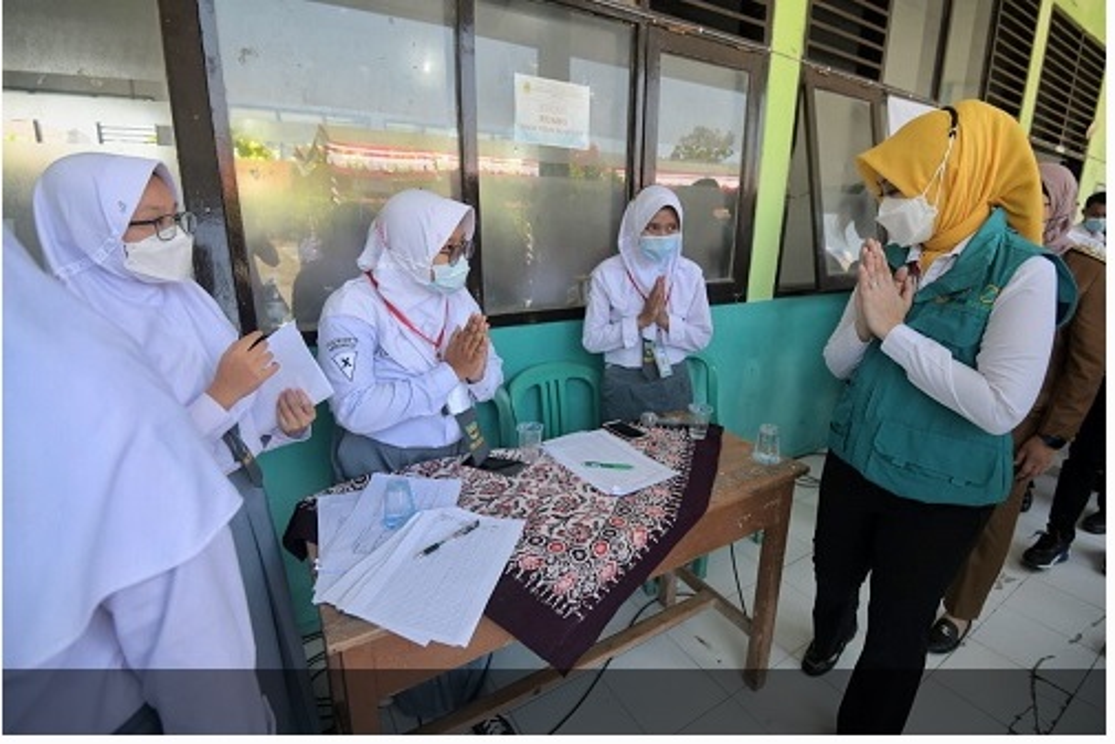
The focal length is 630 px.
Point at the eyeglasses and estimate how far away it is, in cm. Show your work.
Position in the image: (168, 224)
Opposite edges: (129, 226), (195, 224)
Span in the image = sqrt((195 - 129)**2 + (226 - 224)**2) = 66 px
Real span ~ 11.0 cm
Depth = focal length * real span / span in the image = 630 * 11.0 / 66 = 105.0 cm
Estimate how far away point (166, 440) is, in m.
0.655
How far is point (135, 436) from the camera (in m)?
0.633
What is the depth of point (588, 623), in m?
0.953
